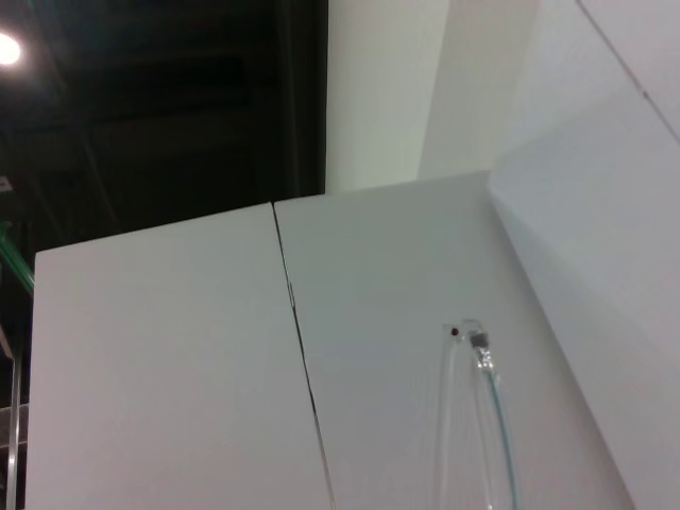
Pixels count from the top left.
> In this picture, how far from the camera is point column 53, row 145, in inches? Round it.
It's 150 inches away.
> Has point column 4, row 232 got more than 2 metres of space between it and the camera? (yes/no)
Yes.
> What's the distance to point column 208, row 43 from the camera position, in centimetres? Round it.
Somewhere near 340 centimetres.
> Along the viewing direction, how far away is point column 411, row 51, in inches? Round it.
About 58 inches from the camera.
